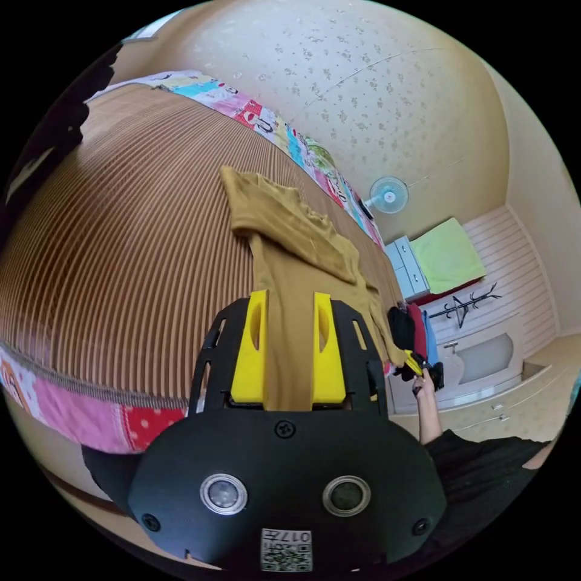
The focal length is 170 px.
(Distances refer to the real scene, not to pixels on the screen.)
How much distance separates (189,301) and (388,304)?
854 mm

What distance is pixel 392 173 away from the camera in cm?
121.9

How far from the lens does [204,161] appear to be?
253 mm

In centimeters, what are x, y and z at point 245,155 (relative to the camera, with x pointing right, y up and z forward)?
(-12.8, 37.8, 36.0)

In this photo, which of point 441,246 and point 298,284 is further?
point 441,246

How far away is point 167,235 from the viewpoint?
17.4 cm

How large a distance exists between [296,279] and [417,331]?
2.229 ft

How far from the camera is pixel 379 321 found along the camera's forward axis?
0.545 m

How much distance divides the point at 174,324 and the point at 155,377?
0.194ft

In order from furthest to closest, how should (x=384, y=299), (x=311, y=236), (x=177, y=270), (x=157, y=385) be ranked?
(x=384, y=299), (x=311, y=236), (x=177, y=270), (x=157, y=385)

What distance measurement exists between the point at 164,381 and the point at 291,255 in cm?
28.1

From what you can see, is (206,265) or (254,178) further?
(254,178)

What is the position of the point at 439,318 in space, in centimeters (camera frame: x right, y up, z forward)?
(196.3, -29.7, 177.3)

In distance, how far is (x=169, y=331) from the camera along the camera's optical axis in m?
0.147

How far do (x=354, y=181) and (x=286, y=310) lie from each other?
5.352ft

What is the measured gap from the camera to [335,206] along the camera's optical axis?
745 mm

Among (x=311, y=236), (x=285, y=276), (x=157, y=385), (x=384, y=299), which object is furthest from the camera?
(x=384, y=299)

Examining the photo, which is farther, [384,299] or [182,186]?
[384,299]

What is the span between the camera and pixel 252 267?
0.258 m

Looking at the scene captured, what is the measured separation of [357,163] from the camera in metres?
1.168

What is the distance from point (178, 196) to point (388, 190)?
1.589 meters

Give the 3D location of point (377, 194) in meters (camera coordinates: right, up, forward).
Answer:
(0.750, 0.897, 1.255)

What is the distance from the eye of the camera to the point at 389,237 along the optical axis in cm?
204.5
